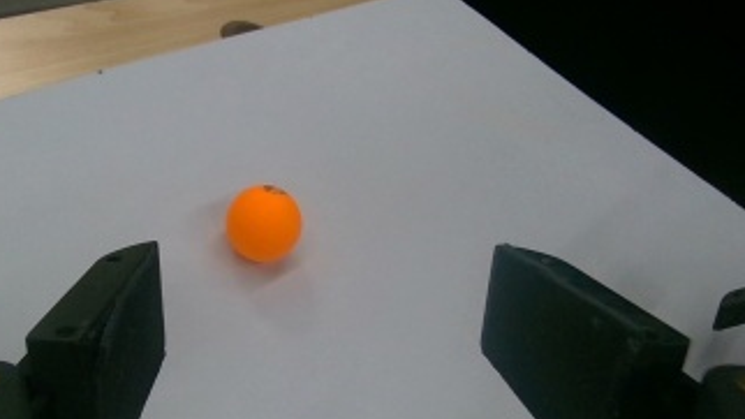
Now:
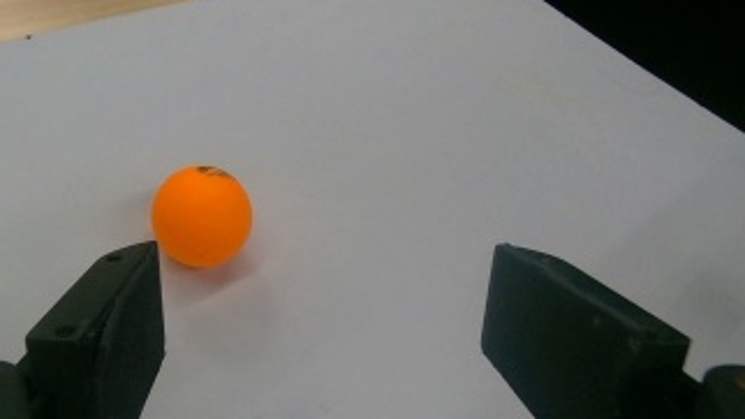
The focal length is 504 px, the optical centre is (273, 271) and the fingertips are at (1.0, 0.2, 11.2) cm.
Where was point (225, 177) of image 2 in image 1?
[282, 193]
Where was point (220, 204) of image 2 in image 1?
[281, 215]
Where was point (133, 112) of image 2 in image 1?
[192, 136]
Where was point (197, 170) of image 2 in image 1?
[262, 188]
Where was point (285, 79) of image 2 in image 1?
[311, 108]
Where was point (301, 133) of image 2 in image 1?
[327, 154]
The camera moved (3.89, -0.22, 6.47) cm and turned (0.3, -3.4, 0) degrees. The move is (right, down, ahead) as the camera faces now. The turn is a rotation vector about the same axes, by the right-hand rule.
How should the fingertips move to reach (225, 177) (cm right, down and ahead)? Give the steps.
Same point in image 1: (282, 193)
Lens distortion: small
With the camera's turn undone = (282, 193) rotated by (-0.3, 3.4, 0) degrees = (312, 195)
Shift in x = 312 - 225 = 87 px
Pixels from centre = 312 - 273 = 39 px
Depth = (focal length · move right - pixels from centre · move ahead) / shift = (504 · 3.89 - 39 · 6.47) / 87 = (1960.56 - 252.33) / 87 = 1708.23 / 87 = 19.6 cm
Right of the camera = (x - centre x) · depth / focal length = (225 - 273) · 19.6 / 504 = -1.9 cm
Down from the camera = (y - centre y) · depth / focal length = (177 - 271) · 19.6 / 504 = -3.7 cm
Offset = (right, down, depth) - fingertips = (-1.9, -3.7, 19.6) - (1.0, 0.2, 11.2) = (-2.9, -3.9, 8.4) cm
Between the fingers? no
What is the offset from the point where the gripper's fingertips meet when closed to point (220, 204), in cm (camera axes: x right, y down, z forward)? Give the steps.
Same point in image 1: (281, 215)
Lens distortion: small
With the camera's turn undone = (281, 215) rotated by (-0.3, 3.4, 0) degrees = (311, 218)
Shift in x = 311 - 220 = 91 px
Pixels from centre = 311 - 273 = 38 px
Depth = (focal length · move right - pixels from centre · move ahead) / shift = (504 · 3.89 - 38 · 6.47) / 91 = (1960.56 - 245.86) / 91 = 1714.7 / 91 = 18.8 cm
Right of the camera = (x - centre x) · depth / focal length = (220 - 273) · 18.8 / 504 = -2.0 cm
Down from the camera = (y - centre y) · depth / focal length = (204 - 271) · 18.8 / 504 = -2.5 cm
Offset = (right, down, depth) - fingertips = (-2.0, -2.5, 18.8) - (1.0, 0.2, 11.2) = (-3.0, -2.7, 7.6) cm
Between the fingers? no
